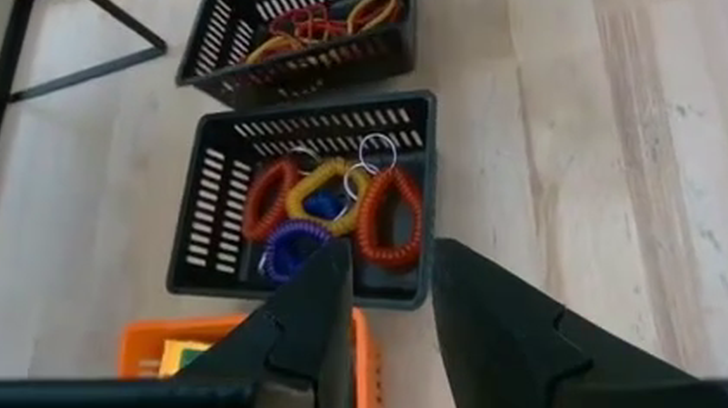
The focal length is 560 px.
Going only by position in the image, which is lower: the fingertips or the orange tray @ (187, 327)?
the orange tray @ (187, 327)
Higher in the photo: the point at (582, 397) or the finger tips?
the finger tips
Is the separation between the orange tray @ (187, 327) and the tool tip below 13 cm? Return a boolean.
false
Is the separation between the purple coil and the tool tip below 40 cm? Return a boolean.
true
